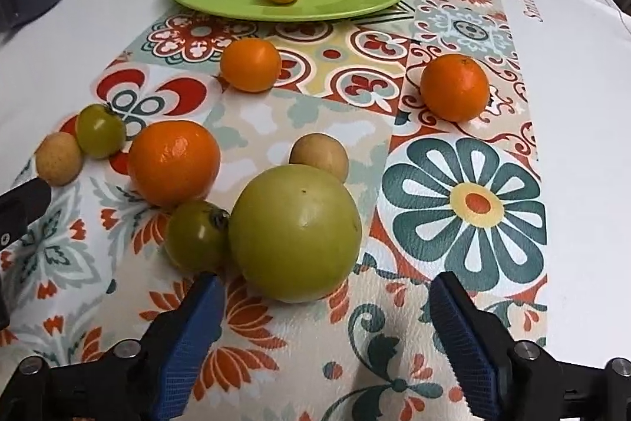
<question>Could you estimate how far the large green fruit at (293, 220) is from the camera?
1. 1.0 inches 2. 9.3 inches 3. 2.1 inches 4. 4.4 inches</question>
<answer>4</answer>
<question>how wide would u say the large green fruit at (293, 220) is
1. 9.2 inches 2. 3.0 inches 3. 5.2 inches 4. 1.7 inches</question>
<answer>4</answer>
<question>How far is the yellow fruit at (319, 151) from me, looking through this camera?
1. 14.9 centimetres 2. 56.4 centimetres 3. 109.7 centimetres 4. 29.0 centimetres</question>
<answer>1</answer>
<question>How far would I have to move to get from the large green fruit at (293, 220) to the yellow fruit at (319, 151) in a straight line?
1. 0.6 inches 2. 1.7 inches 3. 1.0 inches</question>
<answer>2</answer>
